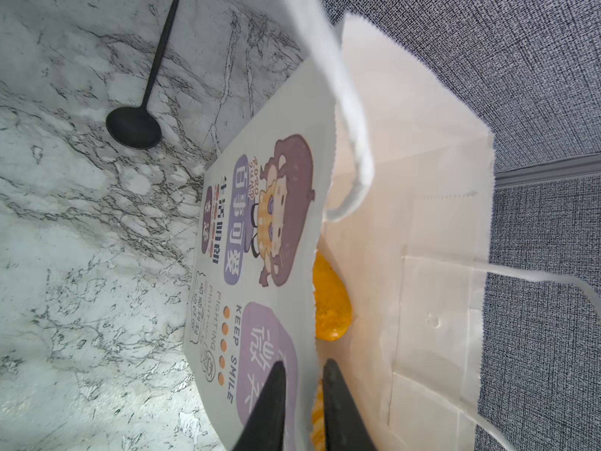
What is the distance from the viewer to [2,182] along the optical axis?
224 millimetres

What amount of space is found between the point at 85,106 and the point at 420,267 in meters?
0.345

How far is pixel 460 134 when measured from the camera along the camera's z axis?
0.158m

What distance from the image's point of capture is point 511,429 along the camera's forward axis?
59.6cm

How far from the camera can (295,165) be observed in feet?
0.329

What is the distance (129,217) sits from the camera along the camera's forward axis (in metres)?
0.273

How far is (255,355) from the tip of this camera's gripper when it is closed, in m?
0.034

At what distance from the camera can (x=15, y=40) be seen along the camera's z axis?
23.1cm

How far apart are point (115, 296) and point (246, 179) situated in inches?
8.57

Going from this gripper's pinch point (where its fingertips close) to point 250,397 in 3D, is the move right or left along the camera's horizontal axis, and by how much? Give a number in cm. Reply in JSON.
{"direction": "left", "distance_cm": 2.3}

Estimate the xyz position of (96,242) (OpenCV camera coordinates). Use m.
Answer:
(-0.210, 0.017, 0.258)

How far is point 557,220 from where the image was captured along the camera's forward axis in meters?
0.632

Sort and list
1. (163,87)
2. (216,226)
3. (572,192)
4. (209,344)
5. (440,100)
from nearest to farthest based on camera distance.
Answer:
(440,100) < (209,344) < (216,226) < (163,87) < (572,192)

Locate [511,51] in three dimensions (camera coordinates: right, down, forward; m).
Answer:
(0.362, -0.280, 0.438)

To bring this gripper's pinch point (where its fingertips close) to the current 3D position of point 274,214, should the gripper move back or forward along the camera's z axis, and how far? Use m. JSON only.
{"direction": "forward", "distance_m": 0.021}

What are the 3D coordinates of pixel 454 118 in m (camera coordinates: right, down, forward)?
(0.086, -0.056, 0.142)

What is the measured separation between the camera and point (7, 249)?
0.736 feet

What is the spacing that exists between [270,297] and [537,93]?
67.0 centimetres

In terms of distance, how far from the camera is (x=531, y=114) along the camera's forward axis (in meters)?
0.543

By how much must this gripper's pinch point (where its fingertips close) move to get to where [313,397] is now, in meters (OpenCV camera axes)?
(0.005, 0.000, -0.012)

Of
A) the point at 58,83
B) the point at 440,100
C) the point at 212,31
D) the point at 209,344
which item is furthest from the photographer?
the point at 212,31

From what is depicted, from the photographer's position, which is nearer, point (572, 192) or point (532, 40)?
point (532, 40)

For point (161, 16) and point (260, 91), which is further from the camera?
point (260, 91)

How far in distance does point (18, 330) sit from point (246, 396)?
253 millimetres

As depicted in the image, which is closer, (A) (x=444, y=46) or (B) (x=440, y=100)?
(B) (x=440, y=100)

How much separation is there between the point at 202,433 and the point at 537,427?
739 mm

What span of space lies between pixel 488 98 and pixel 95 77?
0.668m
